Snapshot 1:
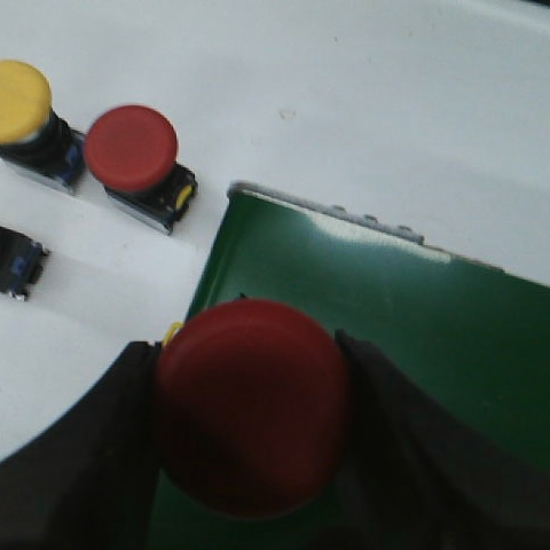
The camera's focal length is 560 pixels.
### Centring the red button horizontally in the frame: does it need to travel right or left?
right

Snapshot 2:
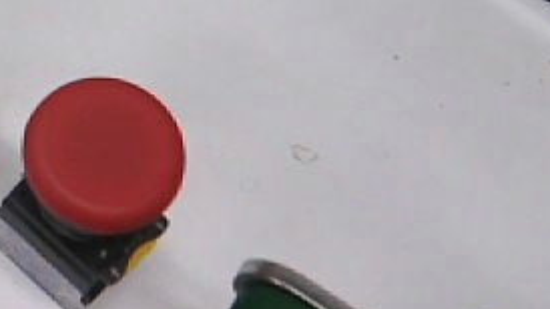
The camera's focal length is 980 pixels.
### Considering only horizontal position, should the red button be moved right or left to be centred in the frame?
right

